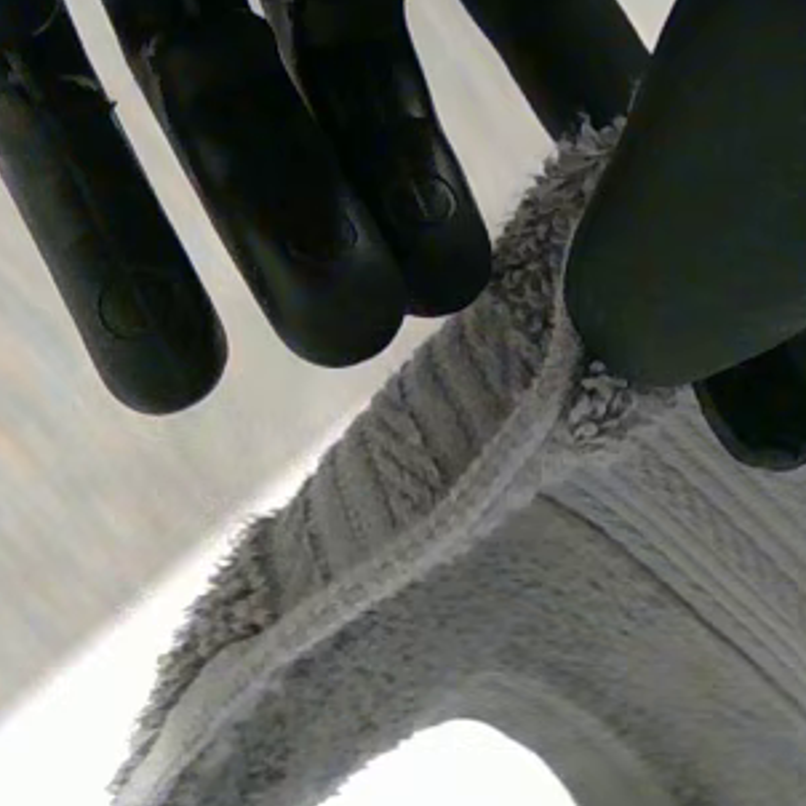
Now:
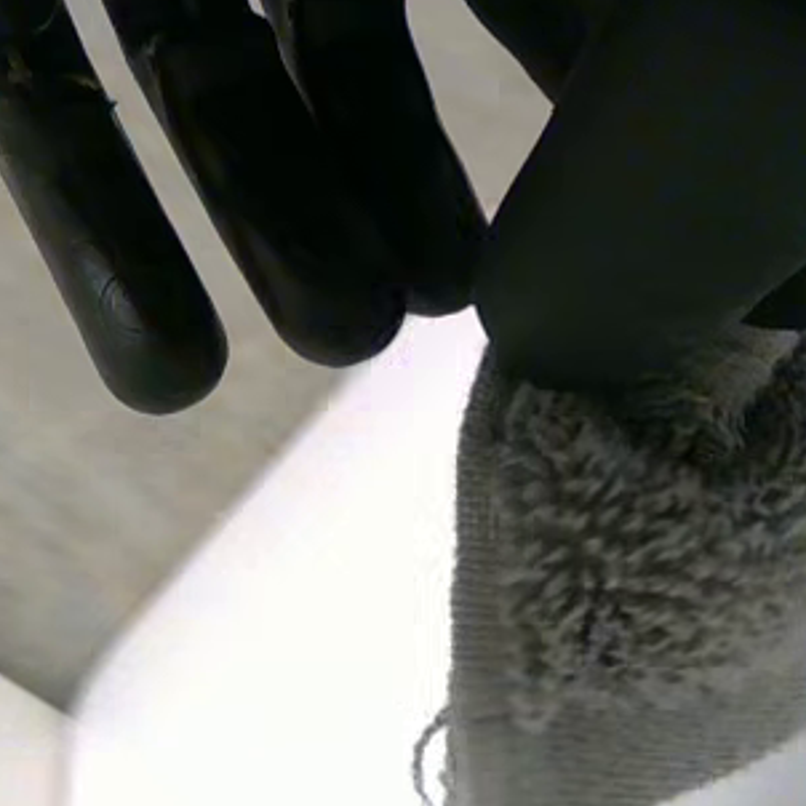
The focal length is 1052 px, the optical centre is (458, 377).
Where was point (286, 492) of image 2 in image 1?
[125, 664]
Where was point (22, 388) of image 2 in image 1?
out of view
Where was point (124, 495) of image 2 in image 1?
out of view
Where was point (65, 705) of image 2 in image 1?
out of view
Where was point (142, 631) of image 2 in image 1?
out of view
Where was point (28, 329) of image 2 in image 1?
out of view
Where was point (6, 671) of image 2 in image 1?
out of view
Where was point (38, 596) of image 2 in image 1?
out of view
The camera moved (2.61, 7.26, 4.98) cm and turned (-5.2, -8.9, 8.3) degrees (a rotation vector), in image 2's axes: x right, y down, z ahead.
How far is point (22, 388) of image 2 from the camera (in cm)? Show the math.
Same point in image 1: out of view, so can't triangulate
Estimated depth ≈ 67.5 cm
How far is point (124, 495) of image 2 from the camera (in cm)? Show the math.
Same point in image 1: out of view, so can't triangulate
Estimated depth ≈ 71.1 cm
